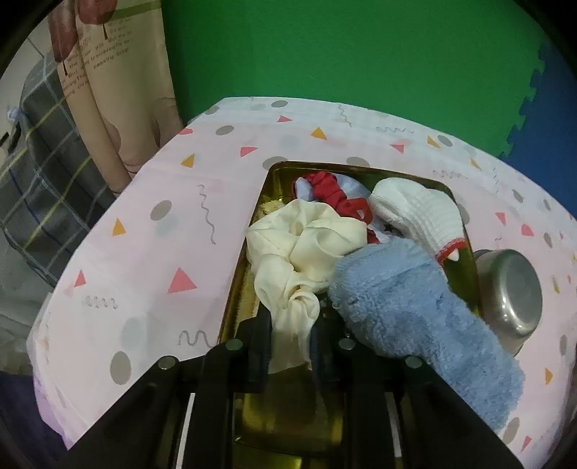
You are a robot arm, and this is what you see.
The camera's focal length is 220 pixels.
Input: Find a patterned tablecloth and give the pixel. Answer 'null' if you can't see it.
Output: column 144, row 235
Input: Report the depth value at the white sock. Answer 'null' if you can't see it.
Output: ~13 cm.
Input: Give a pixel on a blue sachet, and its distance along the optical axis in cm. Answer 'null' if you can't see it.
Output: null
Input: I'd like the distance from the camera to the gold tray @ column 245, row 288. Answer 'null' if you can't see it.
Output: ~14 cm.
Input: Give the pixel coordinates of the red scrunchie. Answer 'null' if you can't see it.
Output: column 333, row 192
